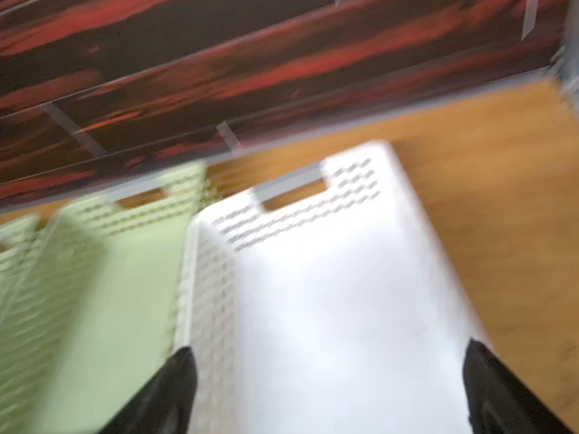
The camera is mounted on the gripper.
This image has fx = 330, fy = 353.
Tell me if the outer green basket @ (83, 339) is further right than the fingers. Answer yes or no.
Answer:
no
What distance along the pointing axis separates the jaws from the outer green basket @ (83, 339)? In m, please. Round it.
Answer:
0.20 m or so.
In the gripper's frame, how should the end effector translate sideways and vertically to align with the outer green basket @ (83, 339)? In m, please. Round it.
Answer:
Move the gripper 0.28 m left and 0.25 m down.
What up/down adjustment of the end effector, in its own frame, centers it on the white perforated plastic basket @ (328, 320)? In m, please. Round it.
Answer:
It's 0.17 m down in the gripper's frame.
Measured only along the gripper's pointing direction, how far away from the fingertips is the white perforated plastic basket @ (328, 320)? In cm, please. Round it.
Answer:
16 cm or so.
